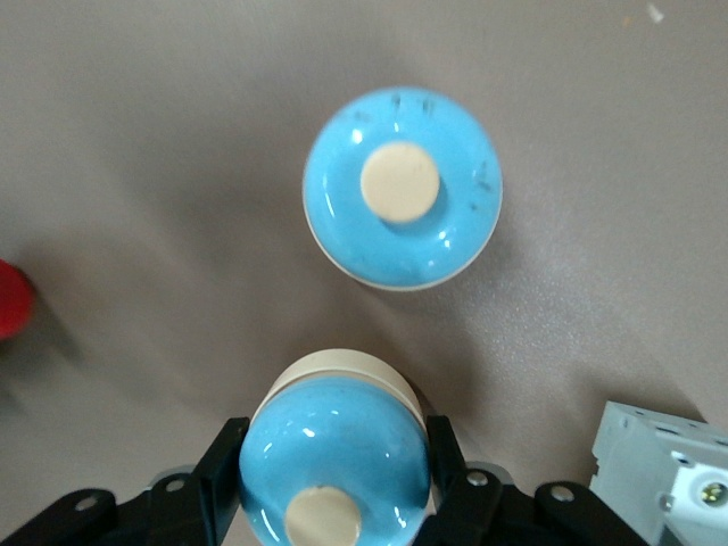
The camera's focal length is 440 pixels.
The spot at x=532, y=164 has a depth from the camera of 14.6 centimeters.
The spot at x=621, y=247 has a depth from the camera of 14.6 centimeters.
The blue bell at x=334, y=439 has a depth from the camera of 11.7 centimeters.
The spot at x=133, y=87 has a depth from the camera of 15.5 centimeters.
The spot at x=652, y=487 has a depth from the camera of 12.0 centimeters.
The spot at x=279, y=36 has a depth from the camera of 14.8 centimeters.
